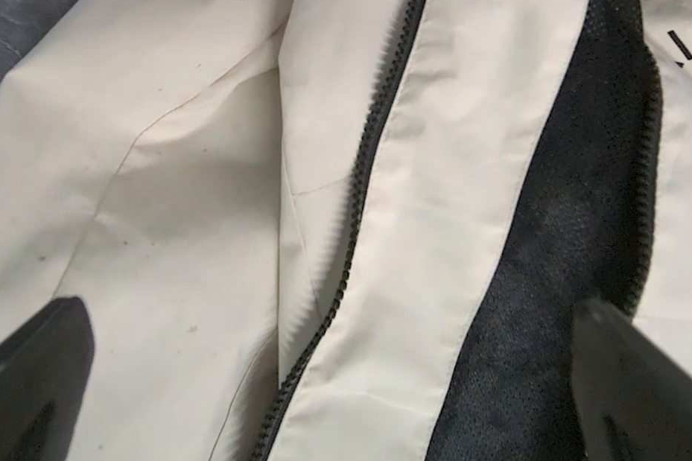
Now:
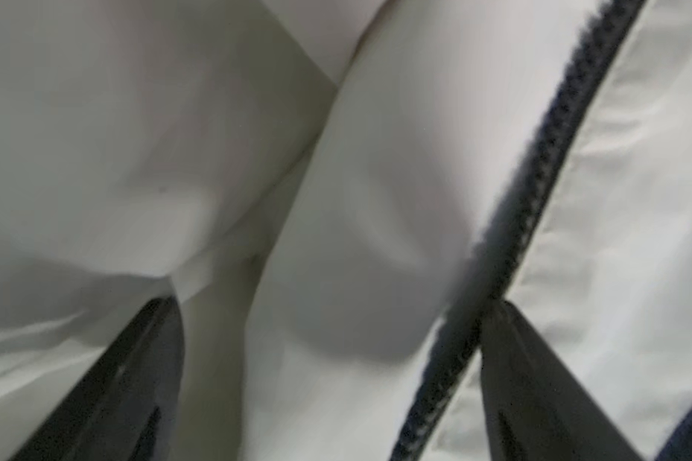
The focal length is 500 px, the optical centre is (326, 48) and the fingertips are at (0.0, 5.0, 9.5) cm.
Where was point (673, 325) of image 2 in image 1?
[518, 75]
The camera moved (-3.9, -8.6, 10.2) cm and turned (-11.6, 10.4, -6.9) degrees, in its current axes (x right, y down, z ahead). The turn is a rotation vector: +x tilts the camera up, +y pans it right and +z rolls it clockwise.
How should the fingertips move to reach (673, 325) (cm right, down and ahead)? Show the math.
Match in image 1: (518, 75)
Lens distortion: small
With the camera's turn undone = (518, 75) rotated by (11.6, -10.4, 6.9) degrees = (422, -9)
Parallax in y = -9 - 325 = -334 px
Pixels from centre = -9 - 48 = -57 px
Depth = (focal length · move down - pixels from centre · move ahead) / parallax = (500 · (-8.6) - (-57) · 10.2) / (-334) = (-4300 - (-581.4)) / (-334) = -3718.6 / (-334) = 11.1 cm
Right of the camera ≈ 7.7 cm
Down from the camera ≈ 5.8 cm
Offset = (right, down, depth) - fingertips = (7.7, 5.8, 11.1) - (0.0, 5.0, 9.5) = (7.7, 0.8, 1.6) cm
Between the fingers? no
